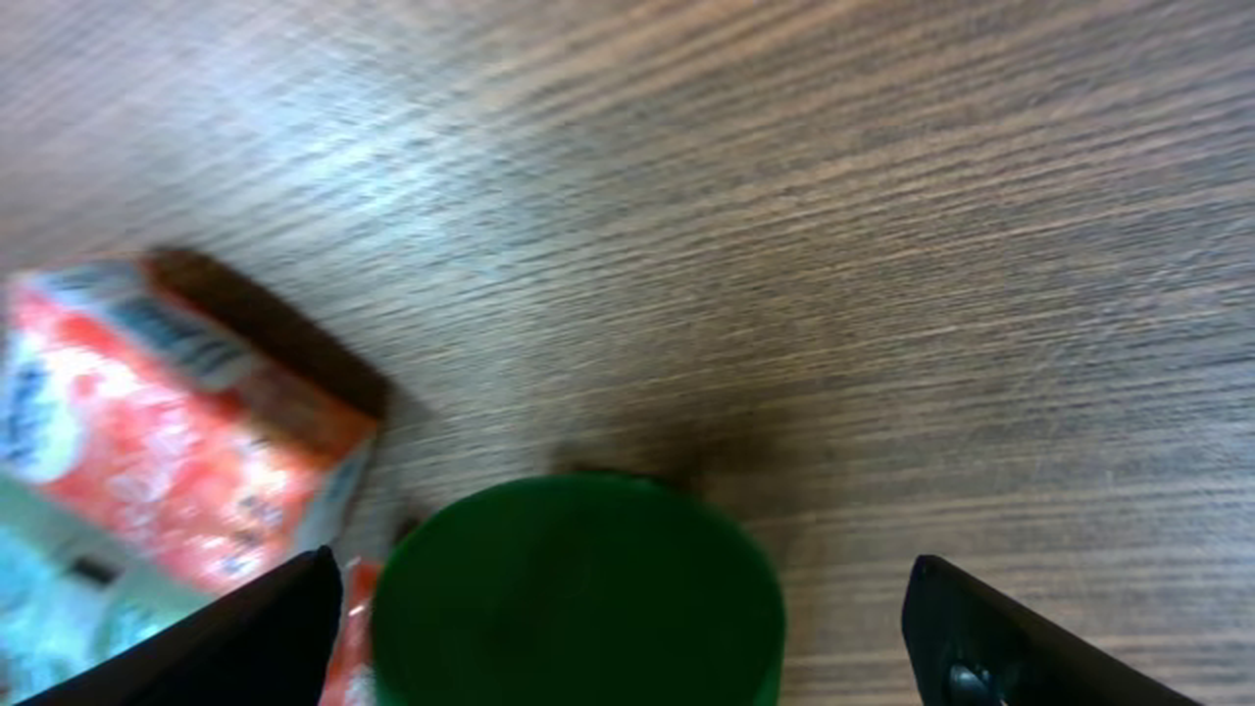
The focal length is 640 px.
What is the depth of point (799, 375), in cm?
11.6
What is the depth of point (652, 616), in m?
0.094
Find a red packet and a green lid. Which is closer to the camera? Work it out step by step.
Red packet: at (189, 448), depth ≈ 12.7 cm
Green lid: at (577, 595), depth ≈ 9.7 cm
Depths: 9.7 < 12.7
Closer: green lid
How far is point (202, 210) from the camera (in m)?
0.140
